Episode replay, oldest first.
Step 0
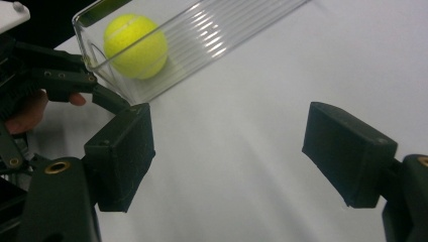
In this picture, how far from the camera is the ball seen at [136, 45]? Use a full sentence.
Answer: The ball seen at [136, 45] appears at a camera distance of 204 mm.
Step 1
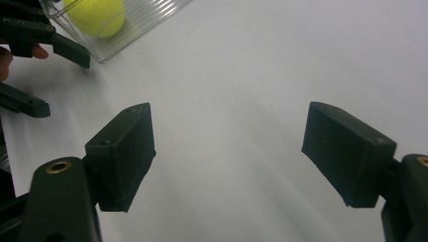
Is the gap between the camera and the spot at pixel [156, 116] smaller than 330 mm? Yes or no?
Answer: Yes.
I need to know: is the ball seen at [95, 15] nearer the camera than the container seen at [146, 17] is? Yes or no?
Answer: Yes.
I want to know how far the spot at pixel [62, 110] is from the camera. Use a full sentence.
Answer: The z-distance from the camera to the spot at pixel [62, 110] is 260 mm.
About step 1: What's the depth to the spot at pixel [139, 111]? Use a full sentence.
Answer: The range from the camera to the spot at pixel [139, 111] is 92 mm.
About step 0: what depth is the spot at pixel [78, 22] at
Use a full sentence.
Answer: The estimated depth of the spot at pixel [78, 22] from the camera is 237 mm.
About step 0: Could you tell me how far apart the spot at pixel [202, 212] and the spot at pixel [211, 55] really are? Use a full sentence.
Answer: Going straight from the spot at pixel [202, 212] to the spot at pixel [211, 55] covers 172 mm.
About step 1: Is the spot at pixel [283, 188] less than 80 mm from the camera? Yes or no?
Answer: No.
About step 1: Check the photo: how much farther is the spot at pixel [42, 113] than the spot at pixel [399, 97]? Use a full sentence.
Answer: Measured from the camera, the spot at pixel [42, 113] sits behind the spot at pixel [399, 97] by 29 mm.
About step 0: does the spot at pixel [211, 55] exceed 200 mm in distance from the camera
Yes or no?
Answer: Yes.
